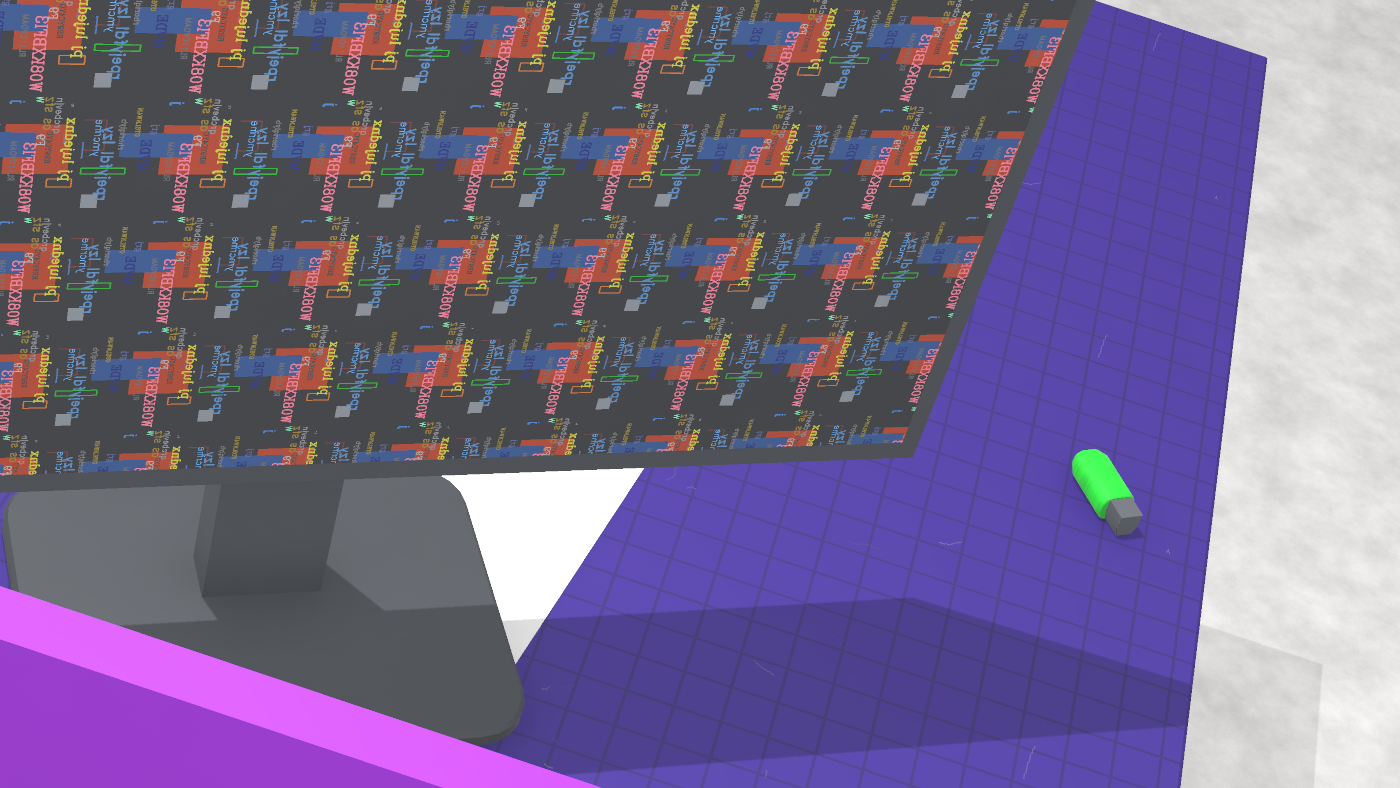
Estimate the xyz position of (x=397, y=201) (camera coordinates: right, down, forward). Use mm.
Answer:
(-122, -77, 1130)

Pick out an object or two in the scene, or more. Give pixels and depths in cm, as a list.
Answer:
- monitor [463, 287]: 117.4 cm

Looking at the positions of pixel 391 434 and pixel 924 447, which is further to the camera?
pixel 924 447

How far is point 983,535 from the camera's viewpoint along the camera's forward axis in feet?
4.754

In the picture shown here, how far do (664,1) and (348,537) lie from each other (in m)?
0.355

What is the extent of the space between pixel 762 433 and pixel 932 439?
22.3 cm

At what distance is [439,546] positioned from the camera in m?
1.338

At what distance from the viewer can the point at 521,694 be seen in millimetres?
1283

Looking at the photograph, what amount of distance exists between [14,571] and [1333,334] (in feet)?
6.540

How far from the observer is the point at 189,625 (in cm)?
126.6

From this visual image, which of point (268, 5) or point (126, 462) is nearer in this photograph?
point (268, 5)

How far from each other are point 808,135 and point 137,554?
37.3cm

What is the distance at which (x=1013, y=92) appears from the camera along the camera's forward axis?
1.184 meters

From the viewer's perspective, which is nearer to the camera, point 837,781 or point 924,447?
point 837,781

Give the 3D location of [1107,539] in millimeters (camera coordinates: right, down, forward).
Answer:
(213, 76, 1469)

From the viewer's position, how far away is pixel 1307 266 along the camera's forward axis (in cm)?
307.3

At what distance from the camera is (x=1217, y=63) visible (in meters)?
1.832

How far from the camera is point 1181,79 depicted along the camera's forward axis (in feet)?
5.933
